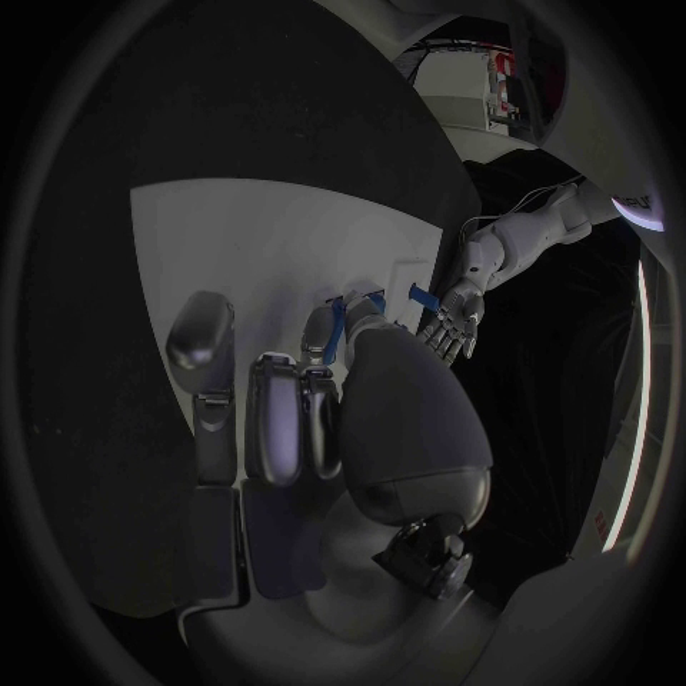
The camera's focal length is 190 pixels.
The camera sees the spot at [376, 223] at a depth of 17.8 cm.
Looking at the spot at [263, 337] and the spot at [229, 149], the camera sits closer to the spot at [229, 149].
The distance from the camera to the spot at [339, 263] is 16.3 cm.
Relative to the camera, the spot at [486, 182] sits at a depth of 84.9 cm.
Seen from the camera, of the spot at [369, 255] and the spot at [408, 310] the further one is the spot at [408, 310].
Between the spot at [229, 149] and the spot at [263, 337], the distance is 10.2 cm.
